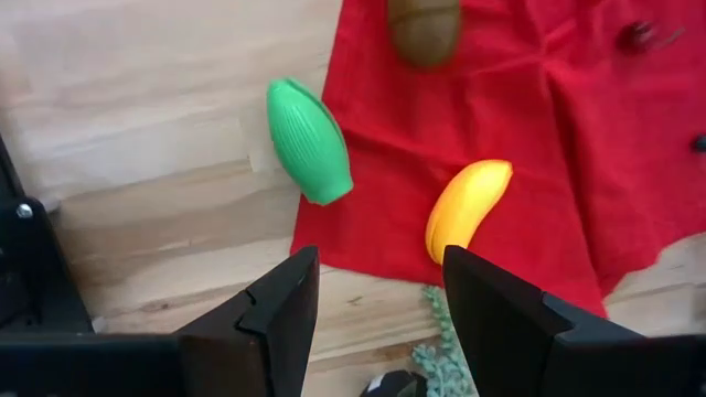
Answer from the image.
Prompt: Which way should I push the ribbed green toy vegetable at pixel column 307, row 137 to get it farther from the smooth brown egg-shaped toy fruit at pixel column 423, row 20: left or right, from the camera's view?
Response: Left.

Prompt: If the image is cropped to the columns between its right edge and the smooth brown egg-shaped toy fruit at pixel column 423, row 20's center, is the ribbed green toy vegetable at pixel column 307, row 137's center inside the crop?
Response: No.

Prompt: In a top-to-bottom list of what's in the photo, would the smooth brown egg-shaped toy fruit at pixel column 423, row 20 be placed ahead of the ribbed green toy vegetable at pixel column 307, row 137?
Response: Yes.

Prompt: Assuming x increases rightward, does the red cloth at pixel column 557, row 104 have a larger x-coordinate than the image's centre pixel?
Response: Yes.

Prompt: If a banner gradually covered the image from the top down, which of the ribbed green toy vegetable at pixel column 307, row 137 or the smooth brown egg-shaped toy fruit at pixel column 423, row 20 would be hidden first?
Response: The smooth brown egg-shaped toy fruit.

